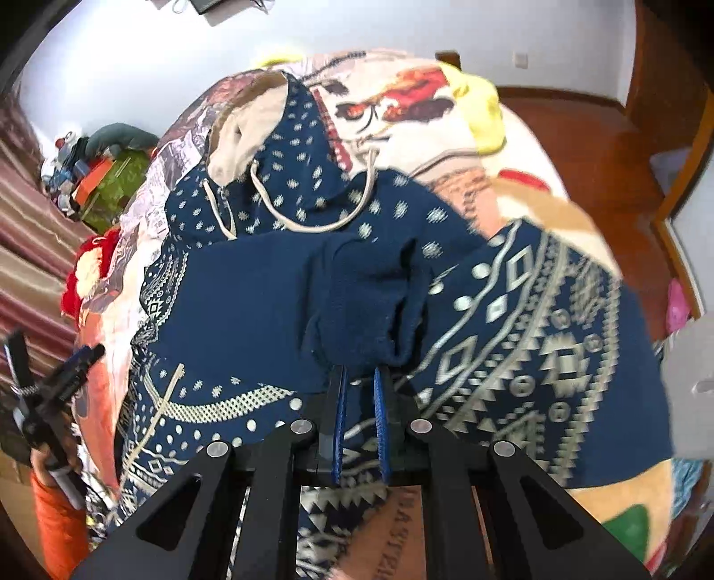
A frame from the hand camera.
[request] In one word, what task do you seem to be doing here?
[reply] Folding
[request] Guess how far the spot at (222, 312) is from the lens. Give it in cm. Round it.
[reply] 23 cm
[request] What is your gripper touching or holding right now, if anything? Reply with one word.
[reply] Nothing
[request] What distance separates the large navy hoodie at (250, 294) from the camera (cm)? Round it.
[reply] 21 cm
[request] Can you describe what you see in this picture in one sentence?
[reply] A navy hooded top with white patterns lies partly folded on a colourful bedspread, with my black gripper in front of it and another hand-held gripper at the left.
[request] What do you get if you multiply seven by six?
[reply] Forty-two
